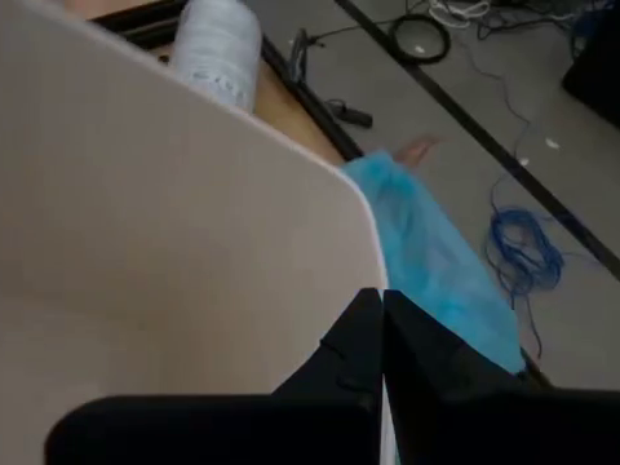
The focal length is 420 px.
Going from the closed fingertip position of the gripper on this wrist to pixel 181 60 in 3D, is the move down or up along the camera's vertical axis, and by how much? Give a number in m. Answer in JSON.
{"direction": "up", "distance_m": 0.212}

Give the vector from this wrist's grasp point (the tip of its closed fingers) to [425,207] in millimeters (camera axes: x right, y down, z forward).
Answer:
(80, -40, 241)

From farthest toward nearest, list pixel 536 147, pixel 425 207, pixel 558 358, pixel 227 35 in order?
pixel 536 147 → pixel 558 358 → pixel 227 35 → pixel 425 207

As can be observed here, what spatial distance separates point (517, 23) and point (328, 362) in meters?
2.402

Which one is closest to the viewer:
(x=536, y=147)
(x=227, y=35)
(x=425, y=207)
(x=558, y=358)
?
(x=425, y=207)

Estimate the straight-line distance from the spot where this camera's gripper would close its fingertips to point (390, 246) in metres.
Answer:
0.229

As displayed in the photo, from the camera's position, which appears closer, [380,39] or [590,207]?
[590,207]

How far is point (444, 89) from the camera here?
175.2cm

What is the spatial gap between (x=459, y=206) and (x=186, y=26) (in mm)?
1188

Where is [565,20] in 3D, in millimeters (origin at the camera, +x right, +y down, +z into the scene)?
(1250, -1042, 1969)

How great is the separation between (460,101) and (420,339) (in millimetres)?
1852

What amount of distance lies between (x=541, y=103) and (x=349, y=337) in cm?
201.2

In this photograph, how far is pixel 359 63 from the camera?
181.3cm

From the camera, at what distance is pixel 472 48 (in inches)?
74.35

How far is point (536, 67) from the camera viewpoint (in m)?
1.845

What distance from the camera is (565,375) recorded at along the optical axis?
1.183 metres

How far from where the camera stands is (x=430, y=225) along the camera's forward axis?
0.326 m

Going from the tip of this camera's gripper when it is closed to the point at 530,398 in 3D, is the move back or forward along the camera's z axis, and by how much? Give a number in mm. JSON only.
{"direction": "back", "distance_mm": 73}

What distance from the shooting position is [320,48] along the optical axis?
185.0 cm

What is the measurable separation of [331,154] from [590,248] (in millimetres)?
1285

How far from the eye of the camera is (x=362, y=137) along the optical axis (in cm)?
161.3

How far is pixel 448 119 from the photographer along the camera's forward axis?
1671mm

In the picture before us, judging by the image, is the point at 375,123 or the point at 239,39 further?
the point at 375,123

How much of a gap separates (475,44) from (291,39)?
0.855m

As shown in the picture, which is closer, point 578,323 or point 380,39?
point 578,323

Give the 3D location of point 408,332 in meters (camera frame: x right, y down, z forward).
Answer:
(0.018, 0.019, 0.077)

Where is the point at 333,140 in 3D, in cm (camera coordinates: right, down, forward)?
(3.2, -12.1, 55.3)
